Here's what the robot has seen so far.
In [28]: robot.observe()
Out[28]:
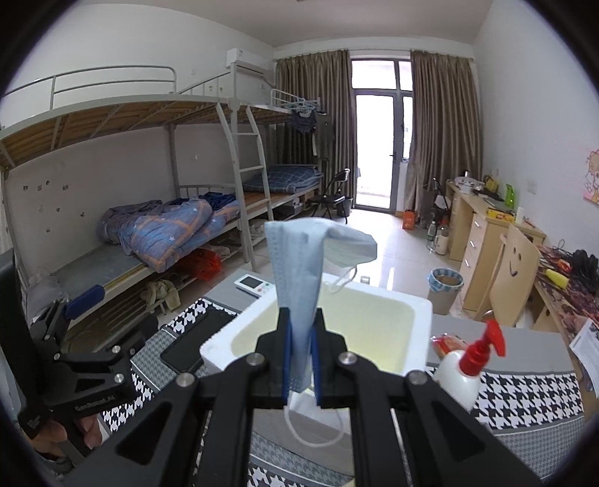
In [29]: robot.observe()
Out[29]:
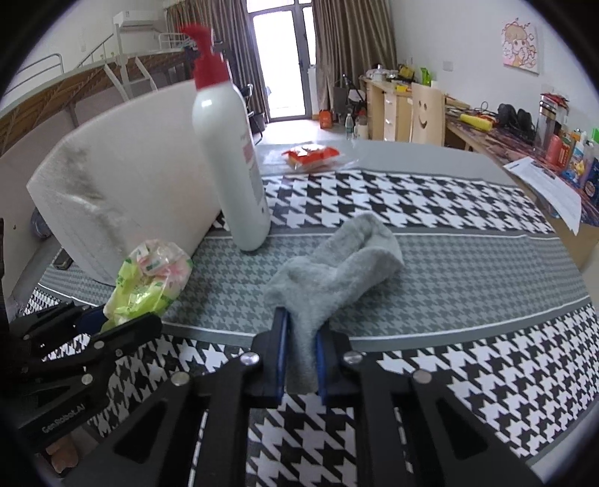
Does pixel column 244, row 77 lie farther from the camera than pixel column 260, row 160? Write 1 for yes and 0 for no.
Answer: 1
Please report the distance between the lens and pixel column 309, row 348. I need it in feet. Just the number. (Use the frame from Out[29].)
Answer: 0.3
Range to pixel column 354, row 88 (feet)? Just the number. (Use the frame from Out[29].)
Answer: 7.0
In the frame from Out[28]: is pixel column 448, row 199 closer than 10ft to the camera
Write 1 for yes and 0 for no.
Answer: 1
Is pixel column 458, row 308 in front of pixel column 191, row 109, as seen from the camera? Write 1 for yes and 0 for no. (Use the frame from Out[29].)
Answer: 1
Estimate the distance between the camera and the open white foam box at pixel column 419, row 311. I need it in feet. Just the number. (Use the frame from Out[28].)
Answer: 0.7
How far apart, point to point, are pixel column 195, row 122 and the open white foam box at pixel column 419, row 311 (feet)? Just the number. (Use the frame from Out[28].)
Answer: 9.1
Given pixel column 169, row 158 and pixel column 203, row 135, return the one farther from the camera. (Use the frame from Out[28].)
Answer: pixel column 203, row 135
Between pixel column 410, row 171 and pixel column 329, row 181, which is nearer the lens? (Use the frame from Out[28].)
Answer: pixel column 410, row 171
